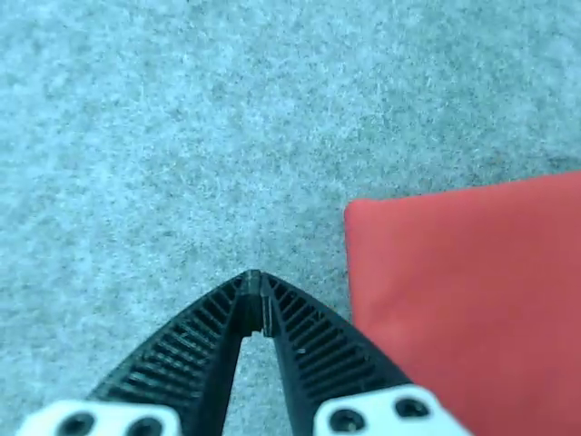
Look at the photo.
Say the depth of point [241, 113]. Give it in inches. From the viewpoint of this photo, point [241, 113] is 5.9 inches away.
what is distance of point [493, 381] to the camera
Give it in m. From the lens, point [493, 381] is about 0.144 metres away.
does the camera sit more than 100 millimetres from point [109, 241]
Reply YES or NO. YES
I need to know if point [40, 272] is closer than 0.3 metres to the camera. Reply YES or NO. YES
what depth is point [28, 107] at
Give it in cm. The estimated depth of point [28, 107] from the camera is 14.5 centimetres.
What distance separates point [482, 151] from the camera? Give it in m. The z-distance from the camera to point [482, 151] is 0.155 metres.
